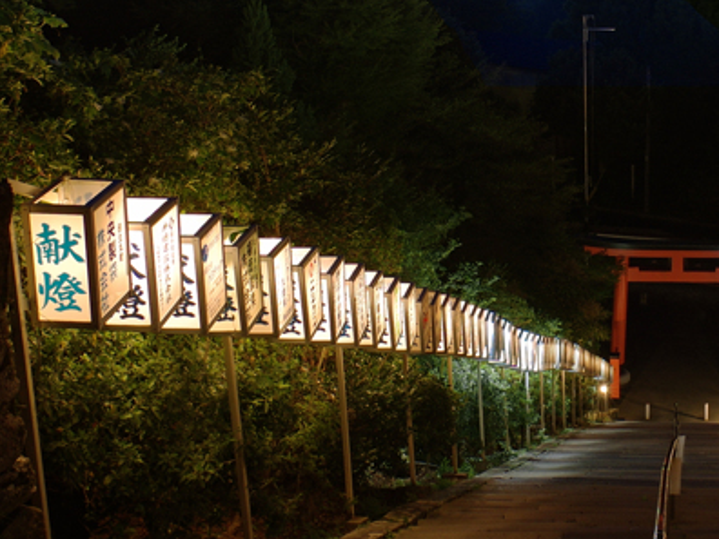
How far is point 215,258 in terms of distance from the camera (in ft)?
21.1

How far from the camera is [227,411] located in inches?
302

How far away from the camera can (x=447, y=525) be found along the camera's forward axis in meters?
8.60

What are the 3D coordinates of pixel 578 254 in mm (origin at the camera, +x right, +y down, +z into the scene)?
(6392, -416, 33566)

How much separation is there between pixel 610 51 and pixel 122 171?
38492 mm

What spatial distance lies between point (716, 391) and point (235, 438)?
104ft

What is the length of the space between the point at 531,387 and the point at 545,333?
20.9ft

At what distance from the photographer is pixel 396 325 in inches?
456

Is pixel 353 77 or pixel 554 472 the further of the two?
pixel 353 77

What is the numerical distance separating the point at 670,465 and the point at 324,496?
3.37 m

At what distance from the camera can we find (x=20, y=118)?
720 centimetres

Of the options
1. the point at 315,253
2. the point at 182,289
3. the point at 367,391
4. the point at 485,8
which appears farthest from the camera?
the point at 485,8

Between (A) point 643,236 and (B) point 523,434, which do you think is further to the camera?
(A) point 643,236

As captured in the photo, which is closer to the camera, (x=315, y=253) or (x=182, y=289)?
(x=182, y=289)

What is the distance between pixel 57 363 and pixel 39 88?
9.13ft

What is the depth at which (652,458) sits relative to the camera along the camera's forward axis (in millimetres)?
14252

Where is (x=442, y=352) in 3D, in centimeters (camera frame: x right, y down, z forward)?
(98, 97, 1373)

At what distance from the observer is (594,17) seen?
46912 millimetres

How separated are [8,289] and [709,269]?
36.0 metres

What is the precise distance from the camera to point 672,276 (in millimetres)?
37818

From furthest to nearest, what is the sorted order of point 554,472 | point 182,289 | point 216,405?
point 554,472 > point 216,405 > point 182,289

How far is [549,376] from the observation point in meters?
21.4

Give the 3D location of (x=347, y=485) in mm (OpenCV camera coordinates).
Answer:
(-67, 1554, 8670)
